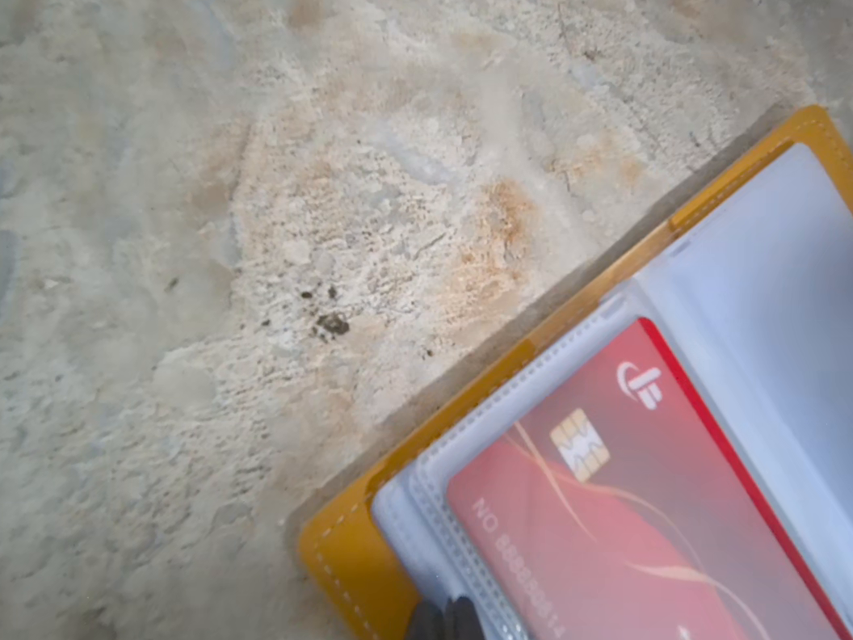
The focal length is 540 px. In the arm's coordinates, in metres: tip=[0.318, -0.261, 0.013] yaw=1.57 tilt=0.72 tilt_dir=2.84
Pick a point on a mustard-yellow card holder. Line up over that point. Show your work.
Mustard-yellow card holder: pixel (348, 558)
Going straight down, the gripper lands at: (424, 617)
Error right in the picture ≈ -0.015 m
Error up in the picture ≈ 0.011 m
Picture right, in the arm's axes = (cos(yaw), sin(yaw)) = (cos(1.57), sin(1.57)) = (0.001, 1.000)
Picture up, in the arm's axes = (-sin(yaw), cos(yaw)) = (-1.000, 0.001)
Move = error right * picture right + error up * picture up = -0.015 * (0.001, 1.000) + 0.011 * (-1.000, 0.001) = (-0.011, -0.015) m
Target = tip + move = (0.318, -0.261) + (-0.011, -0.015) = (0.307, -0.276) m
Length of the move = sqrt((-0.011)^2 + (-0.015)^2) = 0.019 m
Already lined up (within 0.02 m)? 0.019 < 0.02, so yes
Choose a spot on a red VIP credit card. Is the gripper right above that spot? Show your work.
Red VIP credit card: pixel (632, 558)
Going straight down, the gripper lands at: (424, 617)
Error right in the picture ≈ 0.038 m
Error up in the picture ≈ 0.009 m
Picture right, in the arm's axes = (cos(yaw), sin(yaw)) = (cos(1.57), sin(1.57)) = (0.001, 1.000)
Picture up, in the arm's axes = (-sin(yaw), cos(yaw)) = (-1.000, 0.001)
Move = error right * picture right + error up * picture up = 0.038 * (0.001, 1.000) + 0.009 * (-1.000, 0.001) = (-0.009, 0.038) m
Target = tip + move = (0.318, -0.261) + (-0.009, 0.038) = (0.309, -0.223) m
Length of the move = sqrt((-0.009)^2 + 0.038^2) = 0.039 m
Lined up (within 0.02 m)? 0.039 >= 0.02, so no
